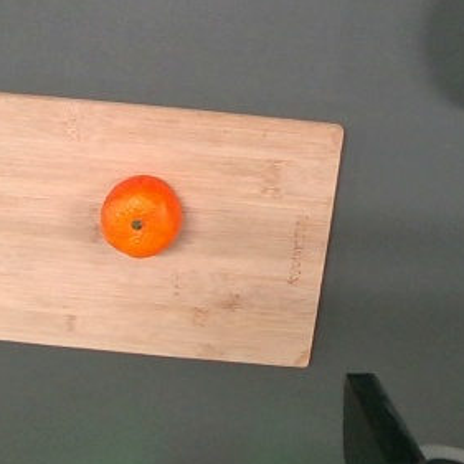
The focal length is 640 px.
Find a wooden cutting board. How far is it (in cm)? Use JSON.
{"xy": [233, 291], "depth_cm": 60.1}
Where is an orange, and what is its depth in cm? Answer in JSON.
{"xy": [141, 217], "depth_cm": 52.7}
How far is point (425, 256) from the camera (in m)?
0.60
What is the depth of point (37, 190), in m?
0.58
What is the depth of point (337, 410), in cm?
64.0
